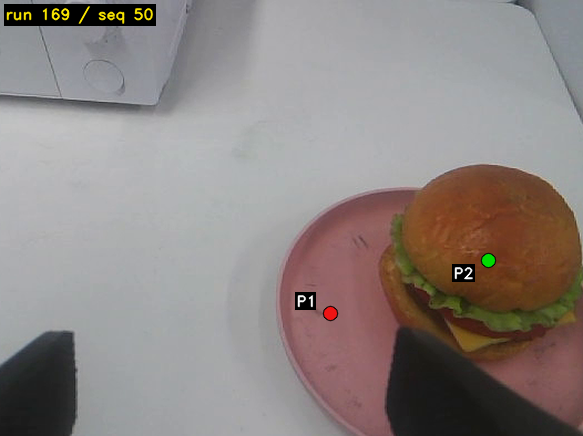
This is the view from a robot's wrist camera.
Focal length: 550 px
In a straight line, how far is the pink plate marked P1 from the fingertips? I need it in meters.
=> 0.273 m
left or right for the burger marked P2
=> Right
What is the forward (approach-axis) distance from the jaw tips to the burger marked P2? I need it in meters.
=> 0.160 m
